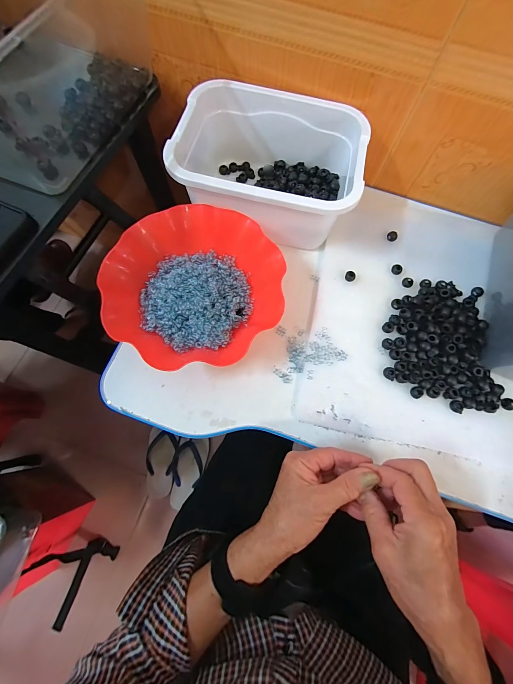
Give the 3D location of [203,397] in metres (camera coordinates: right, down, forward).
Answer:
(-0.068, 0.070, 0.397)

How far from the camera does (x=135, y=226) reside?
1.287 ft

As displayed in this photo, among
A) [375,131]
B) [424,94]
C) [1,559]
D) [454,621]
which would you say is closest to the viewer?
[454,621]

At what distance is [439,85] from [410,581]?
0.530 metres

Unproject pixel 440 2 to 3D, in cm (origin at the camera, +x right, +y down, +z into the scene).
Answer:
(18.9, -34.9, 26.9)

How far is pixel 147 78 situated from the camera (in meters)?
0.416

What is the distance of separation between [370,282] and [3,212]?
1.562 ft

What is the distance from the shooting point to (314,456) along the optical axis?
32.6 centimetres

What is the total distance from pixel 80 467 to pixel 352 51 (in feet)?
4.176

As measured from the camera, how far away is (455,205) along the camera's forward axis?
0.478m

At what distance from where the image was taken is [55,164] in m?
0.368

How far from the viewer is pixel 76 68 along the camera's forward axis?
403 millimetres

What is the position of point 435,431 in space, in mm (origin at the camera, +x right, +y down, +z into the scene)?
(233, 114, 383)

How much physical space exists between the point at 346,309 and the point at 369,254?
10.4cm

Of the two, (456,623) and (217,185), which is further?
(217,185)

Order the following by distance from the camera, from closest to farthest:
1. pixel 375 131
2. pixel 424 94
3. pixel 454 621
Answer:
1. pixel 454 621
2. pixel 424 94
3. pixel 375 131

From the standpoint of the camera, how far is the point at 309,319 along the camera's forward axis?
0.425m

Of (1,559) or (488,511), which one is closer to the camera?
(488,511)

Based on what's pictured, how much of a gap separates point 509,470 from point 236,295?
42.0 cm

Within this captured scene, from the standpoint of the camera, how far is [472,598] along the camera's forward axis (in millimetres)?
759

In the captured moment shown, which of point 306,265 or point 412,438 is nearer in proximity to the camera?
point 412,438

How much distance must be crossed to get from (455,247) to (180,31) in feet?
1.686

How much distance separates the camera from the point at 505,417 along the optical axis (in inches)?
15.00
